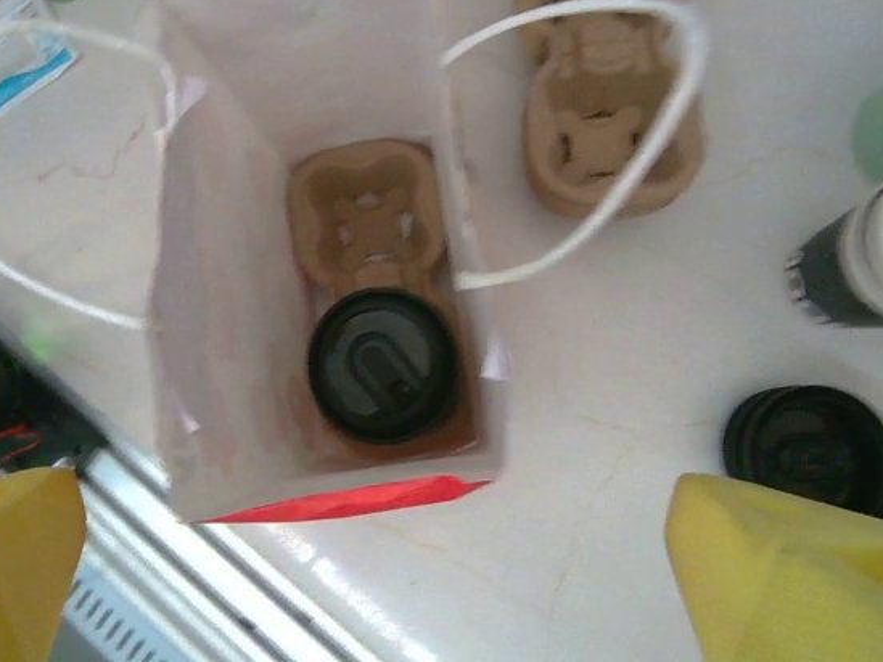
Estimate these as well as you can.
Pulling the bag at pixel (242, 130) toward the side edge of the photo it's closest to: left or right? Return JSON.
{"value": "left"}
Of the two sideways gaps around the bag at pixel (242, 130), is the gap to the left border the larger one? Return JSON.
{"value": "no"}
